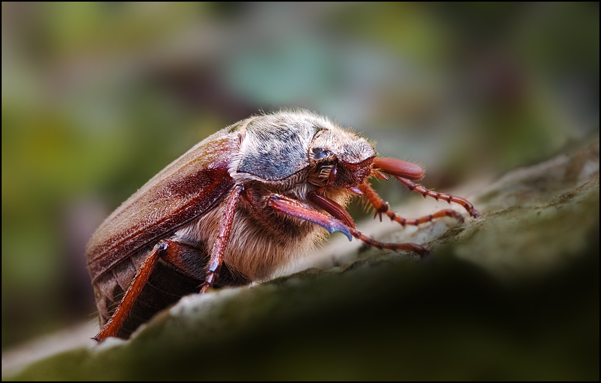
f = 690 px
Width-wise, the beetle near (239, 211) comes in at one centimetre.
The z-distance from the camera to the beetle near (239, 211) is five centimetres.
